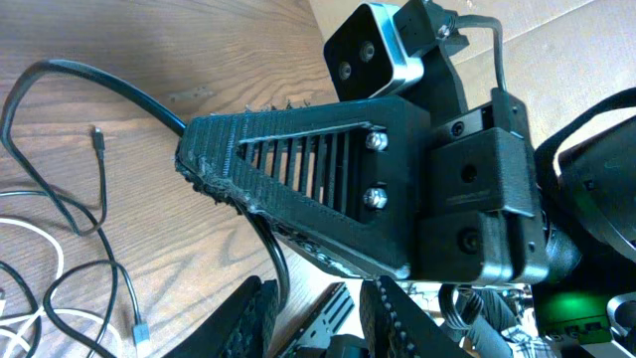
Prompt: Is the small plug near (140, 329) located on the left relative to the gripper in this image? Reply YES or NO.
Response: YES

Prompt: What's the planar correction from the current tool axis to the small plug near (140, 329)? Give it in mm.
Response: 208 mm left and 248 mm down

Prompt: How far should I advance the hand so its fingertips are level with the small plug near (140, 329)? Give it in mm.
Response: About 186 mm

